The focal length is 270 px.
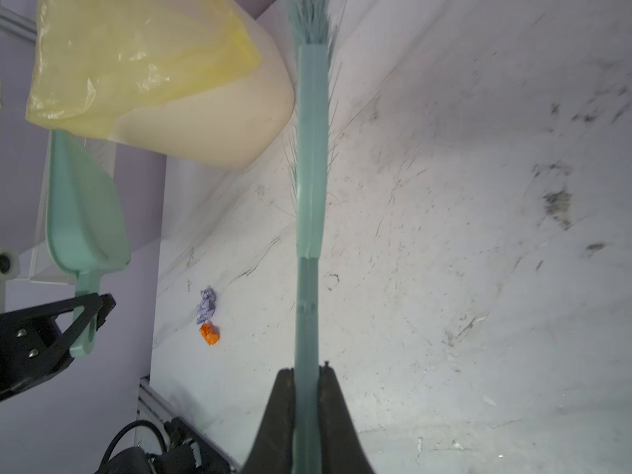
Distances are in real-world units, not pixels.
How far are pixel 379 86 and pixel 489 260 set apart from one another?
0.687 ft

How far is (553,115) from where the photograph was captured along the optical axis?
0.21 meters

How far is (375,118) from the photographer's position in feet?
1.01

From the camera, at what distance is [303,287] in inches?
3.86

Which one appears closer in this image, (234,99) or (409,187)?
(409,187)

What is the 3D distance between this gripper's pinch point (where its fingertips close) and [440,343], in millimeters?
197

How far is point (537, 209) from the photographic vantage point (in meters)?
0.21

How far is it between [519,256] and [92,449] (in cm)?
92.0

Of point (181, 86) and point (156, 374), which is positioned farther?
point (156, 374)

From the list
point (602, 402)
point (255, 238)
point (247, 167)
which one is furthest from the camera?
point (247, 167)

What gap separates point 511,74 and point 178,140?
0.36m

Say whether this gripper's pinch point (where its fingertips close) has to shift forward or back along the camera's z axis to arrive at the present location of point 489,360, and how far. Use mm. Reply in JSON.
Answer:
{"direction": "forward", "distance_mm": 130}

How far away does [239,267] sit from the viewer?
447mm

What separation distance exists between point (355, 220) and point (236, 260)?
239mm

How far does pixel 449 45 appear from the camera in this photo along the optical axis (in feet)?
0.86

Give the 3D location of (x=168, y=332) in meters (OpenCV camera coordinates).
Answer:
(-0.344, 0.206, 0.604)

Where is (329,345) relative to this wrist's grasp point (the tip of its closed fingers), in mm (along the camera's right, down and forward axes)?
(20, 73, 227)

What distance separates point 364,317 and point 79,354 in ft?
0.98

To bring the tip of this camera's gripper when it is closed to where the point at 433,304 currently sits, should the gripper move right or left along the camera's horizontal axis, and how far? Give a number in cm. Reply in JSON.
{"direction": "right", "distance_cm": 11.3}

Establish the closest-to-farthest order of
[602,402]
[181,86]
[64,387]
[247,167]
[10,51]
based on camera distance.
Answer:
[602,402] → [181,86] → [247,167] → [10,51] → [64,387]

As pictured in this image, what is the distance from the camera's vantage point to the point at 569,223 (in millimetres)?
202

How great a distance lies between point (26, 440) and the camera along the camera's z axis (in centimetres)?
53.5

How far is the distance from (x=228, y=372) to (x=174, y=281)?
0.27 meters

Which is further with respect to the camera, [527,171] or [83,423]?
[83,423]

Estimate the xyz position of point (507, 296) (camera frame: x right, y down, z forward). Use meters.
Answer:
(0.151, 0.044, 0.221)

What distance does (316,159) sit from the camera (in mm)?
87

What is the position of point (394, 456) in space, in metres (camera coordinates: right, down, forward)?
(0.074, 0.197, 0.266)
